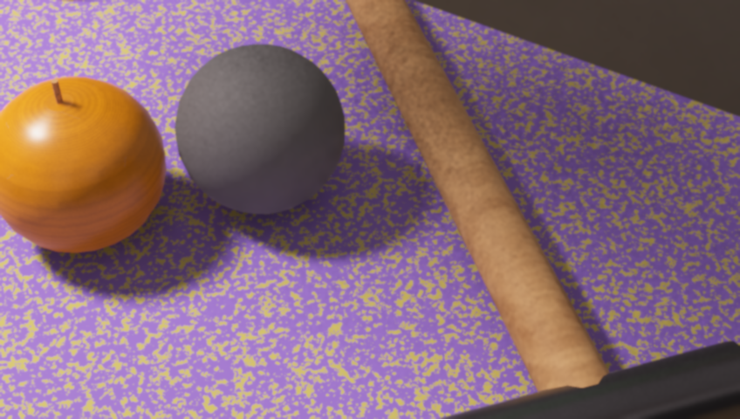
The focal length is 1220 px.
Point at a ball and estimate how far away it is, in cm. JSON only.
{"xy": [260, 128], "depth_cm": 44.7}
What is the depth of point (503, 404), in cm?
39.9
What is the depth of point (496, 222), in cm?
45.5
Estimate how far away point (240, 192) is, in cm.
45.9
